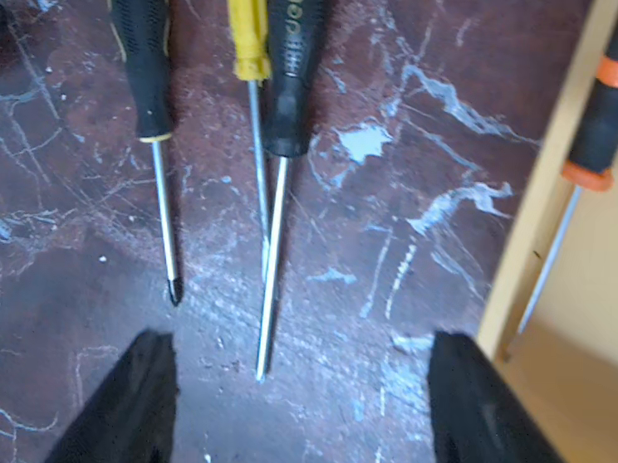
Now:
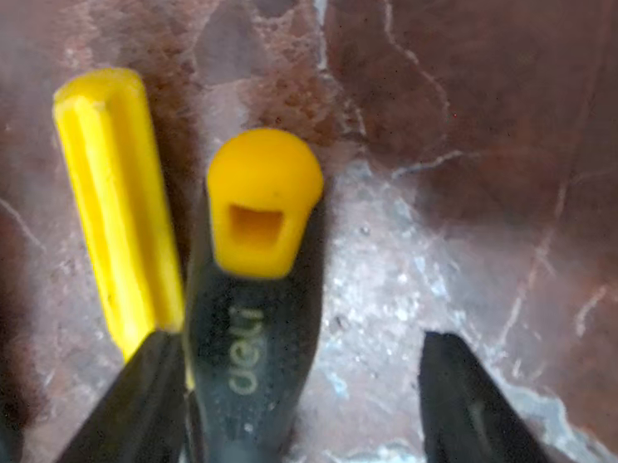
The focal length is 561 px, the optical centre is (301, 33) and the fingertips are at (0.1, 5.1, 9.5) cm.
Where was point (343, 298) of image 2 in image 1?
[343, 29]
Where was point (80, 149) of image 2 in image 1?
out of view
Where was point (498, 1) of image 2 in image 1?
out of view
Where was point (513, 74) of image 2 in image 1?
out of view
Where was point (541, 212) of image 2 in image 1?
out of view
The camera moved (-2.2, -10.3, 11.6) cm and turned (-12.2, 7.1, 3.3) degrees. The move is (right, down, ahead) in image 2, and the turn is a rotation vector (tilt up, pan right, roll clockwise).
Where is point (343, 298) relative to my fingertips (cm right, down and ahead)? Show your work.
Same point in image 1: (343, 29)
Lens distortion: small
Without the rotation = (343, 29) rotated by (12.2, -7.1, -3.3) degrees = (270, -93)
Parallax in y = -93 - 298 = -391 px
Pixels from centre = -93 - 33 = -126 px
Depth = (focal length * move down - pixels from centre * move ahead) / parallax = (561 * (-10.3) - (-126) * 11.6) / (-391) = (-5778.3 - (-1461.6)) / (-391) = -4316.7 / (-391) = 11.0 cm
Right of the camera ~ 0.8 cm
Down from the camera ~ 4.9 cm
From the fingertips = (right, down, depth) - fingertips = (0.8, 4.9, 11.0) - (0.1, 5.1, 9.5) = (0.7, -0.2, 1.5) cm
Would the fingertips close on that exact spot? maybe
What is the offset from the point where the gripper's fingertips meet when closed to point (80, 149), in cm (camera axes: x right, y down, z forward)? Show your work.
Same point in image 1: out of view, so can't triangulate
Estimated depth ~ 10.0 cm
Right of the camera ~ -3.9 cm
Down from the camera ~ 1.9 cm
From the fingertips = (right, down, depth) - fingertips = (-3.9, 1.9, 10.0) - (0.1, 5.1, 9.5) = (-4.0, -3.2, 0.5) cm
Would the fingertips close on that exact spot? no
